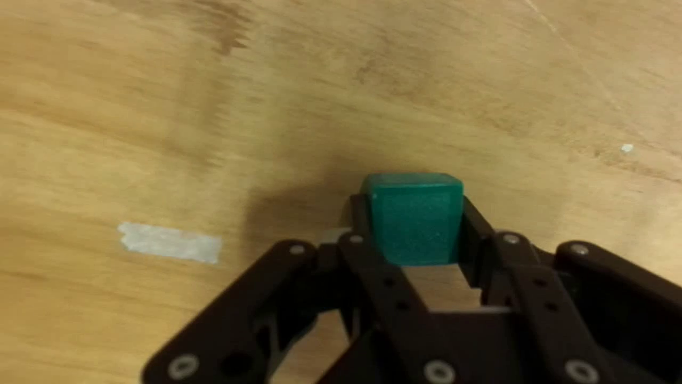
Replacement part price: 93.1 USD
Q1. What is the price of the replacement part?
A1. 93.1 USD

Q2. How far is the green block @ (416,224) from where the picture was taken? Answer in a sentence.
A2. The picture puts the green block @ (416,224) at a depth of 15 centimetres.

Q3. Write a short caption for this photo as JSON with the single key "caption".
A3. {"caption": "A black robotic gripper holding a small teal cube above a wooden surface"}

Q4. Camera-to-point at (517,183) range? Answer in a sentence.
A4. The camera is separated from the point at (517,183) by 18 centimetres.

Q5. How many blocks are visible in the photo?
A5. One block

Q6. Please tell me the depth of the point at (279,129) as seen from the camera. Answer in a sentence.
A6. The picture puts the point at (279,129) at a depth of 16 centimetres.

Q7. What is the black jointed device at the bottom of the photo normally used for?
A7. It is normally used for grasping and holding objects.

